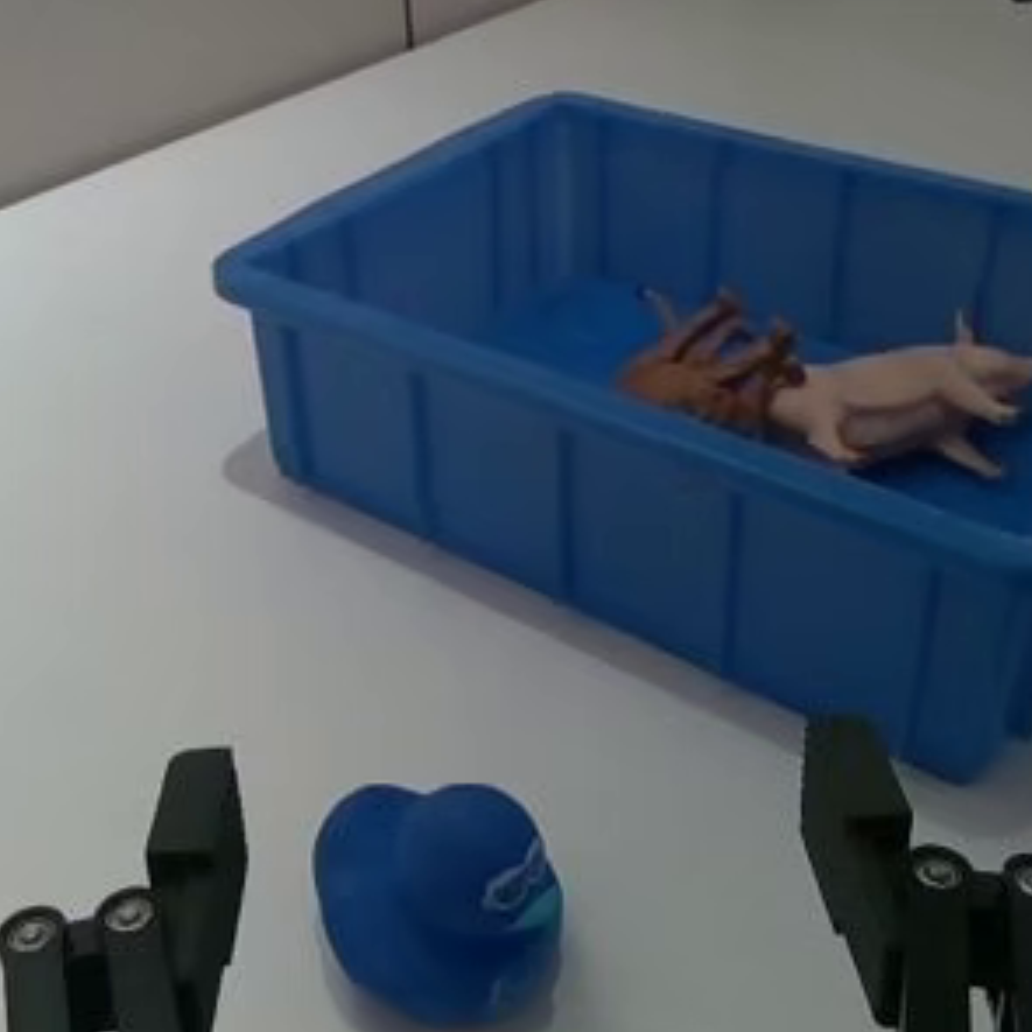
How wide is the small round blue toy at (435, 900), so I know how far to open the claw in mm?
Roughly 46 mm.
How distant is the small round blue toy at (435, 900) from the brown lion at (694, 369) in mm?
Roughly 184 mm.
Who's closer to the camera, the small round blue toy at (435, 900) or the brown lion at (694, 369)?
The small round blue toy is the nearer one.
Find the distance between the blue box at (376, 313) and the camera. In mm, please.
It's about 357 mm away.
